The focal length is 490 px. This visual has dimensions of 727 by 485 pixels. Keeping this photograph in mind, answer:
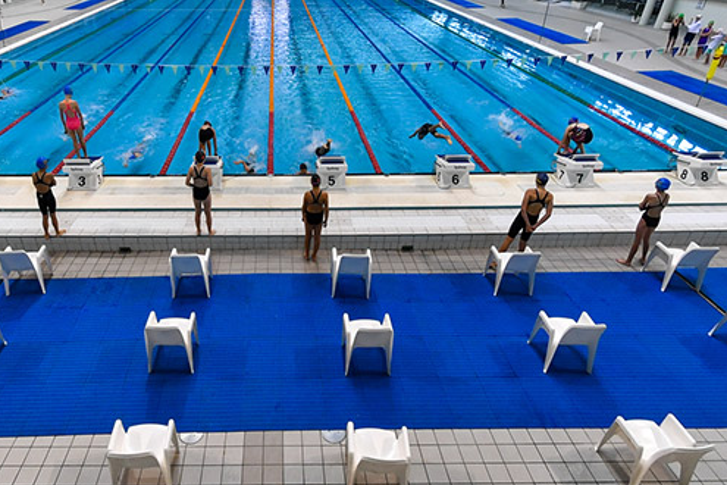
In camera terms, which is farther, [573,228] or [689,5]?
[689,5]

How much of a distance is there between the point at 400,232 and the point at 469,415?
2.61 meters

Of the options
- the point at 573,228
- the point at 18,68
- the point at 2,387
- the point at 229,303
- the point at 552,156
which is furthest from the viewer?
the point at 18,68

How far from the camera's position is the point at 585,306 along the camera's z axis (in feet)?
19.4

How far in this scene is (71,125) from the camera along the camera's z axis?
766cm

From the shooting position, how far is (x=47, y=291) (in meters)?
5.02

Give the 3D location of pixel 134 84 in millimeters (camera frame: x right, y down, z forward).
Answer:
(-6654, -4581, 12809)

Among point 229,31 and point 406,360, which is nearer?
point 406,360

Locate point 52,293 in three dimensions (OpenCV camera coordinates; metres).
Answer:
(-3.53, 0.57, 5.01)

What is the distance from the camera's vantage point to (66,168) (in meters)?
6.71

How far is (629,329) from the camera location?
5.62m

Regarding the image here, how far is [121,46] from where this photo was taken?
54.1 feet

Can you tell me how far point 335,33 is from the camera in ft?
64.3

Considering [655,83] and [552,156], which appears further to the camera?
[655,83]

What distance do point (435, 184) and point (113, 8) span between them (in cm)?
2343

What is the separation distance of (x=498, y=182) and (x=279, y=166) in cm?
390

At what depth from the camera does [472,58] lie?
16778 millimetres

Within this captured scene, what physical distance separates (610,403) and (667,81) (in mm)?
12265

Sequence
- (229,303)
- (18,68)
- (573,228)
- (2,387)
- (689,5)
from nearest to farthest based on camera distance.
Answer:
(2,387) < (229,303) < (573,228) < (18,68) < (689,5)

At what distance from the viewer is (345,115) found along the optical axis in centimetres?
1175

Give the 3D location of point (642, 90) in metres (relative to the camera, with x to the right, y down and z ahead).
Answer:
(6.72, -3.88, 13.32)

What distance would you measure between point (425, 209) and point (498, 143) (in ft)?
15.4

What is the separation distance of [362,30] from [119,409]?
1961 centimetres
